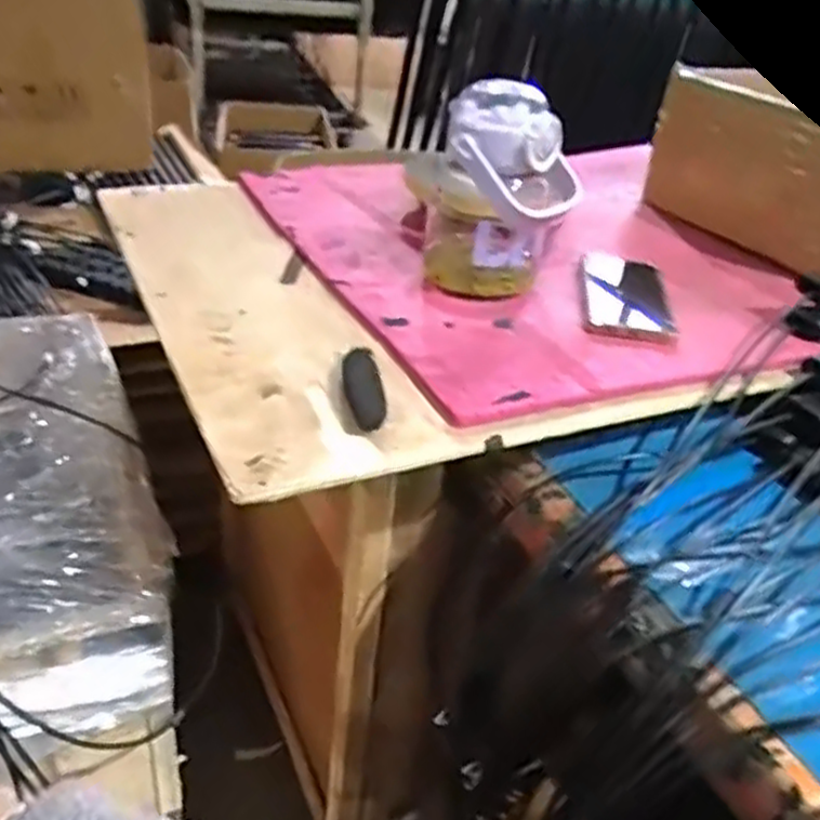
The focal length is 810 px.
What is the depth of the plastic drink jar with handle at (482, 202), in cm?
72.0
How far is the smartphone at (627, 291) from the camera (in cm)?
75.5
